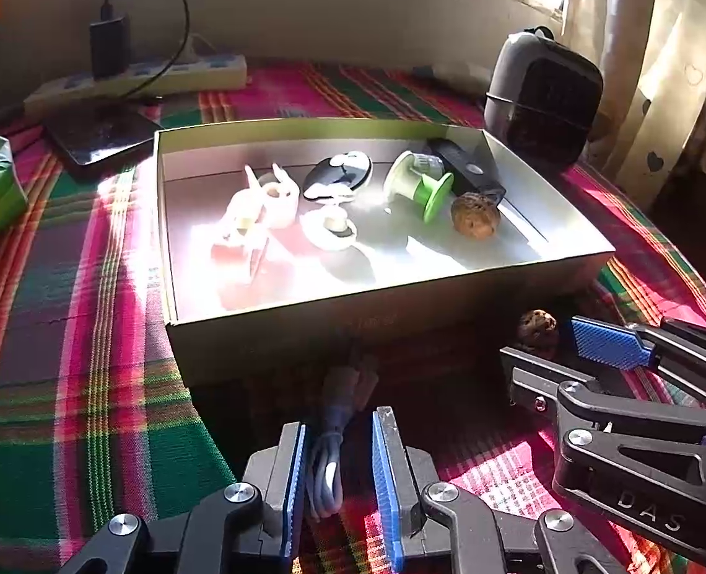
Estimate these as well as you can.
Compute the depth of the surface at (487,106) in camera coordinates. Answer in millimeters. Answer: ~315 mm
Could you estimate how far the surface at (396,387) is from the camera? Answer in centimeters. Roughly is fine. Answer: ~14 cm
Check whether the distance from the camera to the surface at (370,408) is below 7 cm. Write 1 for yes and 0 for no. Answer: 0
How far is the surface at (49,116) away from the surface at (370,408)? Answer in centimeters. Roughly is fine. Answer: ~39 cm
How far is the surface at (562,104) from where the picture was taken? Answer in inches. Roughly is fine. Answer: ~11 in
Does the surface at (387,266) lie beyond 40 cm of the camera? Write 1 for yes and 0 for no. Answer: 0
